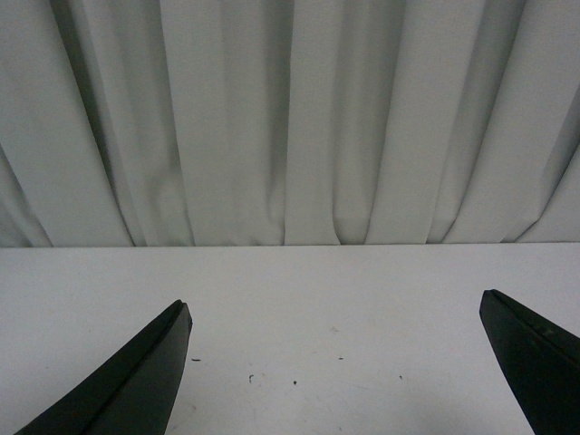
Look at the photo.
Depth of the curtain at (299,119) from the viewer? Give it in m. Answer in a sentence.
Along the camera's viewing axis, the curtain at (299,119) is 0.424 m out.
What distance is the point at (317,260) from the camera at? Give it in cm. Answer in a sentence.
Seen from the camera, the point at (317,260) lies at a depth of 54.2 cm.
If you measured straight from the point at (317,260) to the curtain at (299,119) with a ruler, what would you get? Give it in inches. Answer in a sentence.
The segment joining the point at (317,260) and the curtain at (299,119) has a length of 8.5 in.
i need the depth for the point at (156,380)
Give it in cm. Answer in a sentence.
From where the picture was taken, the point at (156,380) is about 8.5 cm away.
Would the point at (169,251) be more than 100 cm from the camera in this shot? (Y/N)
N
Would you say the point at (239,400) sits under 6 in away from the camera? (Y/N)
N
